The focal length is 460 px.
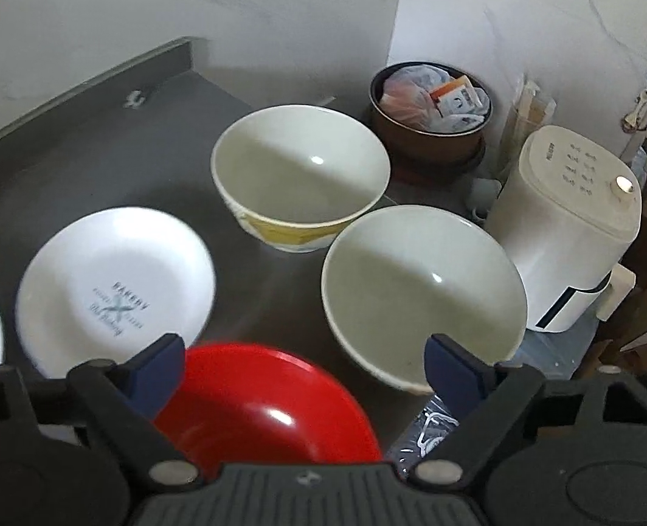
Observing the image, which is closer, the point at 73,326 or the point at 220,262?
the point at 73,326

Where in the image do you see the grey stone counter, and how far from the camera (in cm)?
(81,155), 45.8 cm

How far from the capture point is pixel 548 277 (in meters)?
0.566

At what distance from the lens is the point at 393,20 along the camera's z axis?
0.910 meters

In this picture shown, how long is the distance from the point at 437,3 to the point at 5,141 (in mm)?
835

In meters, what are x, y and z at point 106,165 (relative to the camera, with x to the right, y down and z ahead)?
(-0.240, -0.106, 0.453)

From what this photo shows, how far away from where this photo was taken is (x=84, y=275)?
36.3cm

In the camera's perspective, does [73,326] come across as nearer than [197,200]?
Yes

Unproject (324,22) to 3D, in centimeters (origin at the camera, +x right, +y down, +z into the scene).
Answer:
(0.4, -43.6, 74.3)

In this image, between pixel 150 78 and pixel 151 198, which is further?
pixel 150 78

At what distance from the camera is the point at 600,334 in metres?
0.854

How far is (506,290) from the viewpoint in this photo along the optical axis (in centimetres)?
32.5

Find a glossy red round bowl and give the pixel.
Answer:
(272, 402)

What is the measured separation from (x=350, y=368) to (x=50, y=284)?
0.867 feet

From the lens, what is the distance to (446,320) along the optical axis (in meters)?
0.363

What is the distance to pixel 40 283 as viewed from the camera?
0.335 metres

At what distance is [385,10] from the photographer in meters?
0.855

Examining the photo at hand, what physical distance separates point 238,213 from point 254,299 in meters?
0.077

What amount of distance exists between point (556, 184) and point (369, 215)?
1.018ft
